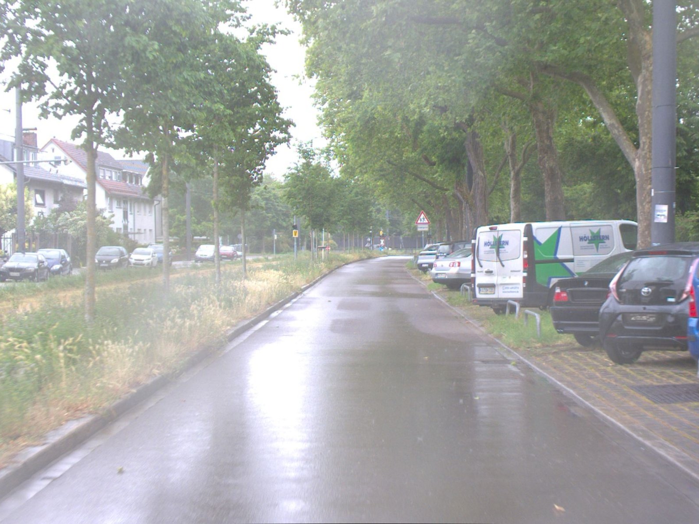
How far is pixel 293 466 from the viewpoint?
10036 mm

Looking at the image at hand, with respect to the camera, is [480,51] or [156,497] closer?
[156,497]

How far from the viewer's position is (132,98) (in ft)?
56.6

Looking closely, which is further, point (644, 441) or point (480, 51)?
point (480, 51)

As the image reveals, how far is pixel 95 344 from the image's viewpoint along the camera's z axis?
15074mm

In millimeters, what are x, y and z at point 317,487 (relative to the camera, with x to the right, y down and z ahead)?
(-199, 1381, 9227)

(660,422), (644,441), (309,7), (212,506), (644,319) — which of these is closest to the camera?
(212,506)

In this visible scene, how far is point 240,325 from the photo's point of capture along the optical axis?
24.5 meters

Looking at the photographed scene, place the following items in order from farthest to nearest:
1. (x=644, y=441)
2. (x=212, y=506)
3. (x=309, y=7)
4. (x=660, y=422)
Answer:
(x=309, y=7) > (x=660, y=422) > (x=644, y=441) > (x=212, y=506)

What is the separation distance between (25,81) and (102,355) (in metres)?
3.81

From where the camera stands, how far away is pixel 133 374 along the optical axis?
14342 mm

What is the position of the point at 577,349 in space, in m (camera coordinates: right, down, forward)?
(3.20, 1.22, 21.00)

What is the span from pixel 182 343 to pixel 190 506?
362 inches

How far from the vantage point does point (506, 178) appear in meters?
78.6

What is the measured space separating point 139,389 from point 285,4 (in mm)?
19914

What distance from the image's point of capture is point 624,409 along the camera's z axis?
13.7m

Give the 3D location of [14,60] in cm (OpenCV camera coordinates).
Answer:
(-382, -227, 1704)

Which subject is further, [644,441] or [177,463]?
[644,441]

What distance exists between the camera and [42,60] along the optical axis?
1650 centimetres

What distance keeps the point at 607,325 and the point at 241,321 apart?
8476 mm

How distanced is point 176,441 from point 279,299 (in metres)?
21.1

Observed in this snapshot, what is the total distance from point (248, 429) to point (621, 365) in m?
7.38

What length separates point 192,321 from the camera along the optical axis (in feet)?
64.0
